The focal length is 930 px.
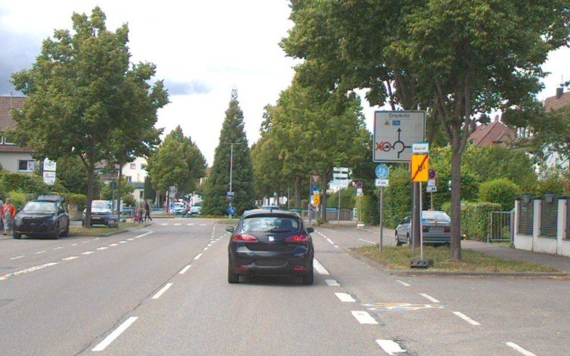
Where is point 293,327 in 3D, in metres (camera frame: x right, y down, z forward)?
(0.10, 1.80, 11.70)

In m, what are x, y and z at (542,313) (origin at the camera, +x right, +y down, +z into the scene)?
(3.82, 1.92, 13.73)

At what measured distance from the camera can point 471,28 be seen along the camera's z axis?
68.9 ft

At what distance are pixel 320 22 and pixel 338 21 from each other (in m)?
1.15

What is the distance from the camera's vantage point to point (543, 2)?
2284cm

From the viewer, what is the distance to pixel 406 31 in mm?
22782

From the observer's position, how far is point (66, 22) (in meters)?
49.2

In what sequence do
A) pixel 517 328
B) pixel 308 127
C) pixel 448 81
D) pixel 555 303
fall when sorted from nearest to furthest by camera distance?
pixel 517 328, pixel 555 303, pixel 448 81, pixel 308 127

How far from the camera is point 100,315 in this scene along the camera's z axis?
12.8 meters

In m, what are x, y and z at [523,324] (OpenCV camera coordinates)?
(3.21, 1.88, 12.47)

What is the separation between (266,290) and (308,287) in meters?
1.21

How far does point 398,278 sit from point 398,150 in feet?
29.2

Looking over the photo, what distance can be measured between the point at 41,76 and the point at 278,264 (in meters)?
34.2

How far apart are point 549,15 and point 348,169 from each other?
1666 inches

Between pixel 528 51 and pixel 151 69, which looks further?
pixel 151 69

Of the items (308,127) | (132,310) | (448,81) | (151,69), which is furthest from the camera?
(308,127)

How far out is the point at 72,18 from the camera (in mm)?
48668

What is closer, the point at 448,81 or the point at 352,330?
the point at 352,330

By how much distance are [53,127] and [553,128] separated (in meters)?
25.9

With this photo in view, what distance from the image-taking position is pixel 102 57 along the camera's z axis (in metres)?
47.8

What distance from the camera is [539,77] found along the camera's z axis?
98.6 ft

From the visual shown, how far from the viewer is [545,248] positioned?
1183 inches

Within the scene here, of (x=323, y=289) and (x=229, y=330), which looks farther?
(x=323, y=289)
